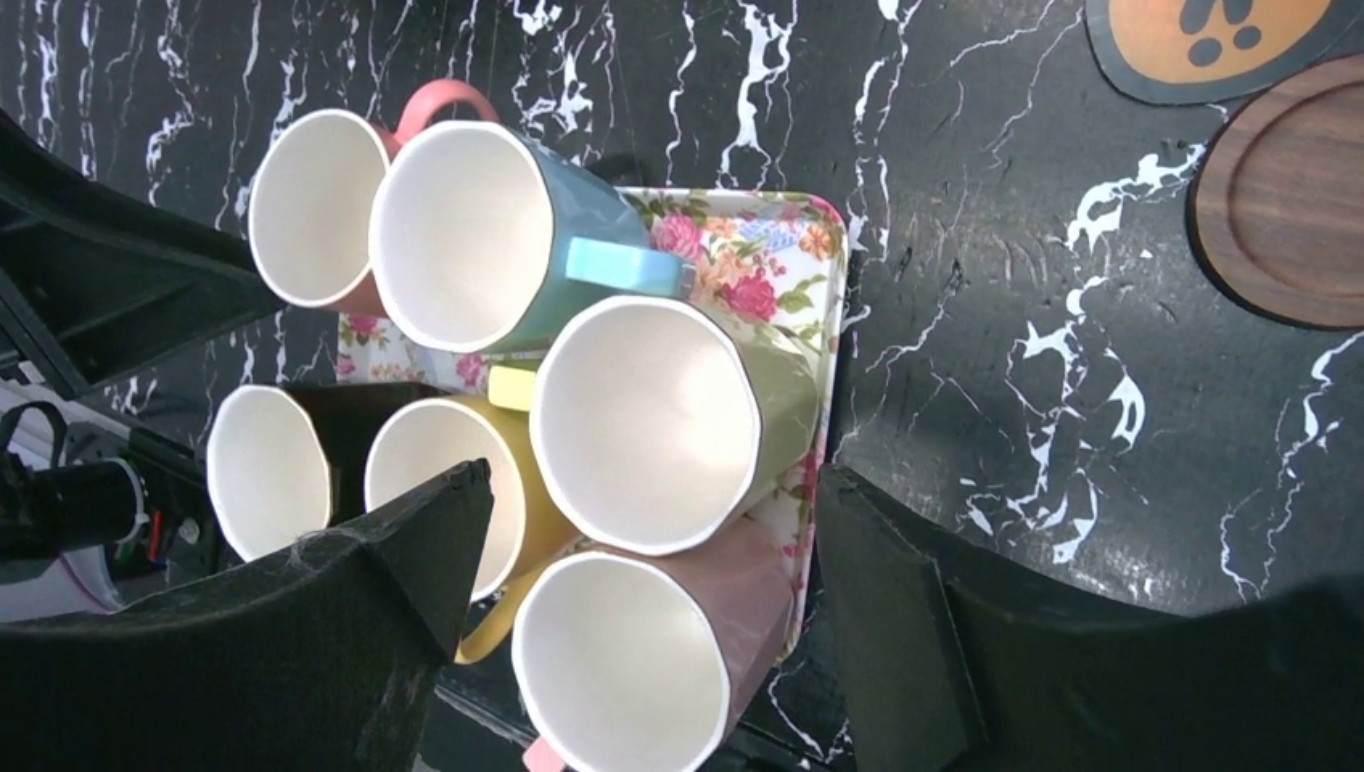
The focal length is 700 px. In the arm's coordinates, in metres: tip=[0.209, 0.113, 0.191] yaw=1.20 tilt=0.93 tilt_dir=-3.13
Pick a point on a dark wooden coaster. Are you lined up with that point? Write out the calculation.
Dark wooden coaster: at (1281, 180)
Spot straight below the gripper: (763, 441)
Offset right in the image ~ 0.154 m
Offset up in the image ~ 0.087 m
Image right, in the arm's axes = (cos(yaw), sin(yaw)) = (cos(1.20), sin(1.20)) = (0.362, 0.932)
Image up, in the arm's axes = (-sin(yaw), cos(yaw)) = (-0.932, 0.362)
Move = offset right * image right + offset up * image up = 0.154 * (0.362, 0.932) + 0.087 * (-0.932, 0.362) = (-0.025, 0.175) m
Goal = tip + move = (0.209, 0.113) + (-0.025, 0.175) = (0.184, 0.288) m
Distance to move = sqrt((-0.025)**2 + 0.175**2) = 0.177 m
Lined up (within 0.02 m)? 0.177 >= 0.02, so no
